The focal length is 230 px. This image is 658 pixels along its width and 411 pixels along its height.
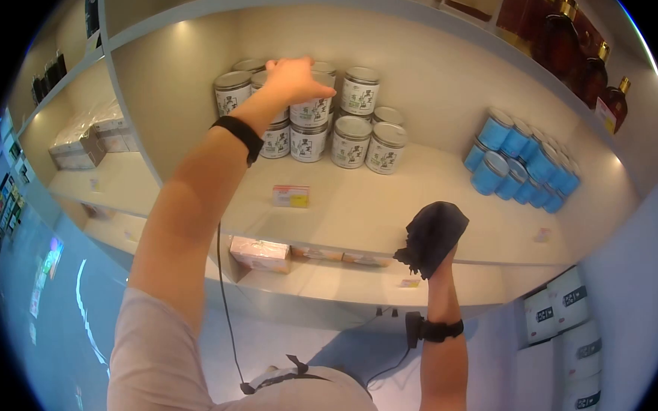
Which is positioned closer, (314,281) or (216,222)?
(216,222)

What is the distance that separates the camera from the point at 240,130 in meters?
0.27

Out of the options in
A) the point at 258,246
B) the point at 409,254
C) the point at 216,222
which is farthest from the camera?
the point at 258,246

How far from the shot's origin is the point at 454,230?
1.090ft

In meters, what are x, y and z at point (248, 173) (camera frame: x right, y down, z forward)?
(-0.184, -0.075, 0.502)

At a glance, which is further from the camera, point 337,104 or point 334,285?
point 334,285

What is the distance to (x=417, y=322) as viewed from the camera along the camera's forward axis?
363 mm

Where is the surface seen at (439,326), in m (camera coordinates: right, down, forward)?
(0.190, 0.208, 0.326)

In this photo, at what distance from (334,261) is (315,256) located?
0.07 metres

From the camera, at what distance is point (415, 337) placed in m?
0.36

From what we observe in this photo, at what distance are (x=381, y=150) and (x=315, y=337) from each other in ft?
4.12

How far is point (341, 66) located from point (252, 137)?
1.126 ft

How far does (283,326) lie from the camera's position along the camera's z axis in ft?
3.95

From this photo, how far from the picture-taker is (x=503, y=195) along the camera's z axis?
52.9 centimetres

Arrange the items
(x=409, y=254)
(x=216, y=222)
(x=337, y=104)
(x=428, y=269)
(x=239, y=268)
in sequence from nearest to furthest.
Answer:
(x=216, y=222)
(x=428, y=269)
(x=409, y=254)
(x=337, y=104)
(x=239, y=268)

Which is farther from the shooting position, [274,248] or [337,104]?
[274,248]

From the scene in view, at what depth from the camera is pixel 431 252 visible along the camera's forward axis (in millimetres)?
343

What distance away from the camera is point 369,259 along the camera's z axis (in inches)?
29.00

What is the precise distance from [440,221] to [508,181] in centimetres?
35.8

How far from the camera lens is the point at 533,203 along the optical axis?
51.9 centimetres

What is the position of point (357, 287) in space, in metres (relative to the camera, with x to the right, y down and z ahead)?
(0.096, 0.279, 0.745)

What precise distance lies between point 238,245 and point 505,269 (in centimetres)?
104.3

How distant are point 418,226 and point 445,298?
5.45 inches
